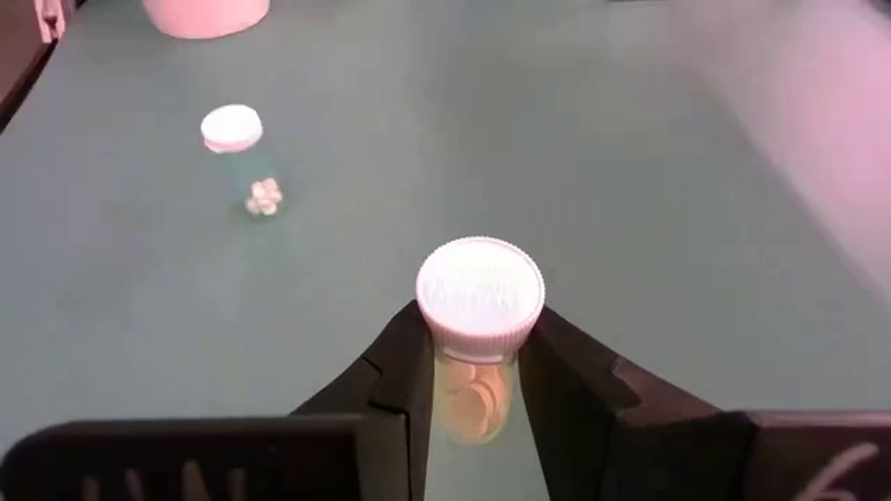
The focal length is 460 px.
Q: An arrow in the image starts at the bottle located at 230,125 and ends at the white cap located at 481,284. Ignoring vertical movement, which way does it point, right or left?
A: Right.
Q: Suppose the robot picks up the white cap located at 481,284, then the bottle located at 230,125. Which way does its hand move between the picks, left or right?
A: Left.
Q: If depth keying removed only the more distant of the bottle located at 230,125 and the white cap located at 481,284, would the white cap located at 481,284 disappear from the picture?
A: No.
Q: If the camera were focused on the bottle located at 230,125, would switching to the white cap located at 481,284 mean focusing farther away?
A: No.
